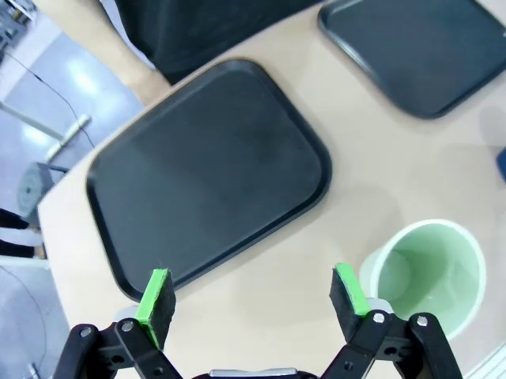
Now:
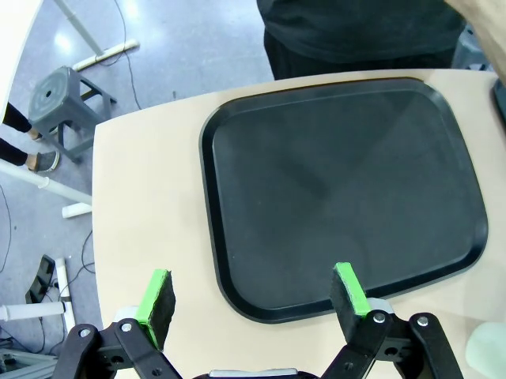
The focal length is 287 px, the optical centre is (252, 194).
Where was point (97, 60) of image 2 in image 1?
[62, 145]
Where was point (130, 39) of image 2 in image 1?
[81, 115]
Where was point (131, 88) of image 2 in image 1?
hidden
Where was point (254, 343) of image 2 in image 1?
hidden
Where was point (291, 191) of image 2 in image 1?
[145, 200]
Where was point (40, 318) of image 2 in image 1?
out of view
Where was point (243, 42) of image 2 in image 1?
hidden
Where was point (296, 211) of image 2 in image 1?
[152, 213]
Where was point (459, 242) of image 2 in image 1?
[301, 183]
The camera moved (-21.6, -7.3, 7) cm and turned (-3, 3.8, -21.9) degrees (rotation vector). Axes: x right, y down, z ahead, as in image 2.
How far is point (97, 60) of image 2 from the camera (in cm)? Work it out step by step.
Same point in image 1: (62, 145)
Lens distortion: too large to triangulate
Depth ~ 152.2 cm
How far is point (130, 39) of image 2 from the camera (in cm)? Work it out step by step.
Same point in image 1: (81, 115)
Lens distortion: too large to triangulate
Depth ~ 156.2 cm
